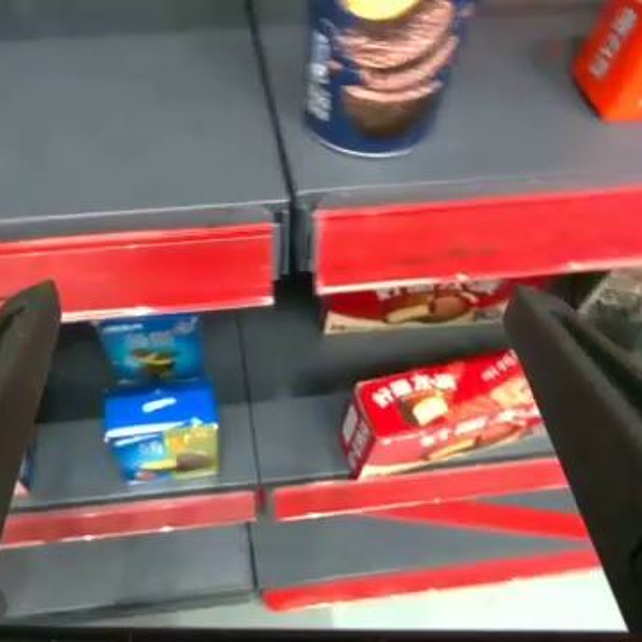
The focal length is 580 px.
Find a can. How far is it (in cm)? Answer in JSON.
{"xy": [380, 41], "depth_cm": 25.7}
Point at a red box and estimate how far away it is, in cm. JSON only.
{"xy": [428, 412], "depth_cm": 54.9}
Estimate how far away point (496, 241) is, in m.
0.303
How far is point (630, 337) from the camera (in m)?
0.652
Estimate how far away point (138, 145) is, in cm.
29.3
